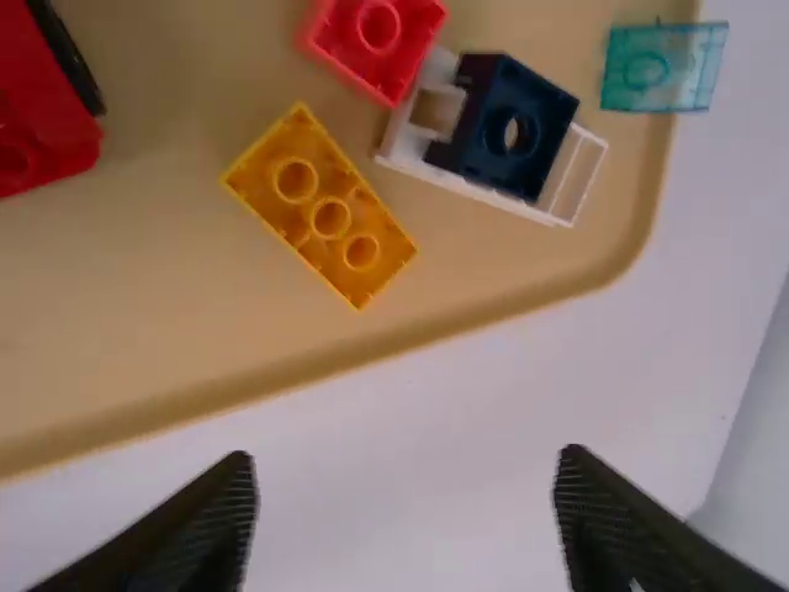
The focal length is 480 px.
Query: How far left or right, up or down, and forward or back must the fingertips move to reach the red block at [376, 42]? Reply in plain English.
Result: 0.01 m left, 0.08 m up and 0.09 m forward, relative to the hand.
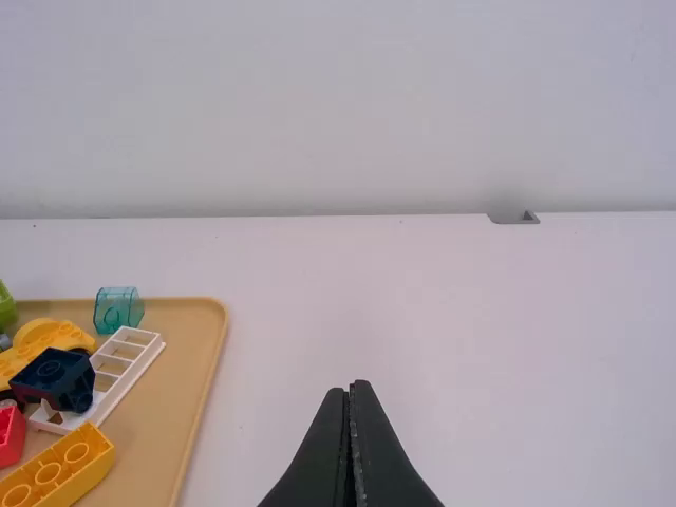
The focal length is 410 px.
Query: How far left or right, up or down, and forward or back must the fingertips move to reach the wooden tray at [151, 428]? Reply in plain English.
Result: 0.14 m left, 0.16 m down and 0.14 m forward, relative to the hand.
